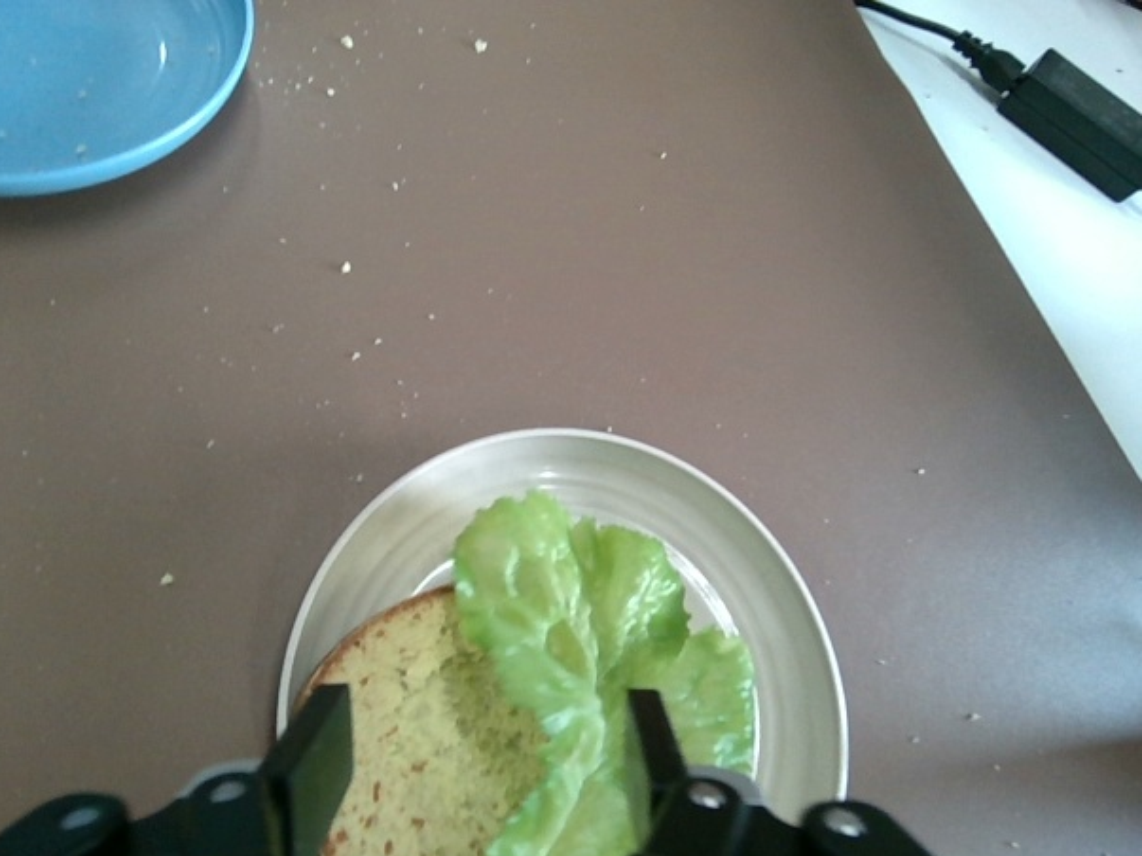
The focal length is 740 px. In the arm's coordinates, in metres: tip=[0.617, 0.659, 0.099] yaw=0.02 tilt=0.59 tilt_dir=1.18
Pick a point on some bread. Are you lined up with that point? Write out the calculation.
Bread: at (449, 766)
Where the gripper would land: (449, 741)
Error right in the picture: about 0.000 m
Error up in the picture: about -0.007 m
Picture right, in the arm's axes = (cos(yaw), sin(yaw)) = (cos(0.02), sin(0.02)) = (1.000, 0.020)
Picture up, in the arm's axes = (-sin(yaw), cos(yaw)) = (-0.020, 1.000)
Move = error right * picture right + error up * picture up = 0.000 * (1.000, 0.020) + (-0.007) * (-0.020, 1.000) = (0.000, -0.007) m
New position = tip + move = (0.617, 0.659) + (0.000, -0.007) = (0.617, 0.652) m
Distance to move = sqrt(0.000^2 + (-0.007)^2) = 0.007 m
Lined up (within 0.02 m)? 0.007 < 0.02, so yes
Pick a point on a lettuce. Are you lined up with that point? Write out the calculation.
Lettuce: at (571, 605)
Where the gripper would land: (449, 741)
Error right in the picture: about 0.036 m
Error up in the picture: about 0.041 m
Picture right, in the arm's axes = (cos(yaw), sin(yaw)) = (cos(0.02), sin(0.02)) = (1.000, 0.020)
Picture up, in the arm's axes = (-sin(yaw), cos(yaw)) = (-0.020, 1.000)
Move = error right * picture right + error up * picture up = 0.036 * (1.000, 0.020) + 0.041 * (-0.020, 1.000) = (0.035, 0.042) m
New position = tip + move = (0.617, 0.659) + (0.035, 0.042) = (0.652, 0.701) m
Distance to move = sqrt(0.035^2 + 0.042^2) = 0.055 m
Lined up (within 0.02 m)? 0.055 >= 0.02, so no
